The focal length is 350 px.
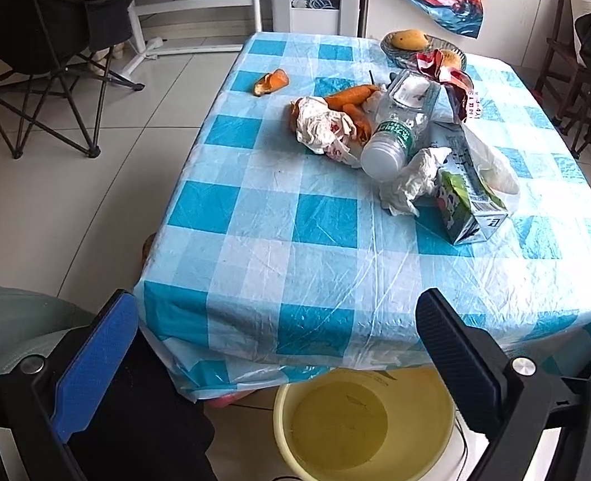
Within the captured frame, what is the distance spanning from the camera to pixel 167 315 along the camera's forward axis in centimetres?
26.4

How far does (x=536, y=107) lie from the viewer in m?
0.427

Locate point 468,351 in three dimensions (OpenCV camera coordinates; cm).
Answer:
(4.6, 3.1, 8.1)

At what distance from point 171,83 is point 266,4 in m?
0.531

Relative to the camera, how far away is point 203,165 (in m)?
0.340

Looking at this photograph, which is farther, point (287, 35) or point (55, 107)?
point (55, 107)

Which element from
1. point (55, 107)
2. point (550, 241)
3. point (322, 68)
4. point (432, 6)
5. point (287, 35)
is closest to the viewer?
point (550, 241)

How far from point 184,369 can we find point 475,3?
1491 mm

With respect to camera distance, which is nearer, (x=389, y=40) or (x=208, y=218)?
(x=208, y=218)

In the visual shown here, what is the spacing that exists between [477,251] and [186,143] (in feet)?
3.115

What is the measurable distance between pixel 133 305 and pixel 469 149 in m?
0.310

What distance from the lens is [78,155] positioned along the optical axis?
986 millimetres

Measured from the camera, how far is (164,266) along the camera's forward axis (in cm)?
27.1

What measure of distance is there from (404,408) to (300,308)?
1.210 ft

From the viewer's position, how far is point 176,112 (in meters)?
1.118

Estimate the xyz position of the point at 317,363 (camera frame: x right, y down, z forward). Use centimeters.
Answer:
(2.0, 11.1, 29.7)

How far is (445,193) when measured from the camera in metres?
0.288

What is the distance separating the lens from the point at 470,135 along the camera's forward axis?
11.36 inches

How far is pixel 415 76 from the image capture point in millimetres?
355

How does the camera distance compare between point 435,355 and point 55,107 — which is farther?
point 55,107

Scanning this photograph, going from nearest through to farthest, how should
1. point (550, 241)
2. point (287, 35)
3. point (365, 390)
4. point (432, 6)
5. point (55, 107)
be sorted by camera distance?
point (550, 241), point (287, 35), point (365, 390), point (432, 6), point (55, 107)

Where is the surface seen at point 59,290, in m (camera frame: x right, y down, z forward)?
(-0.586, 0.145, 0.718)

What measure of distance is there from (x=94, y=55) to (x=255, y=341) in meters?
1.481
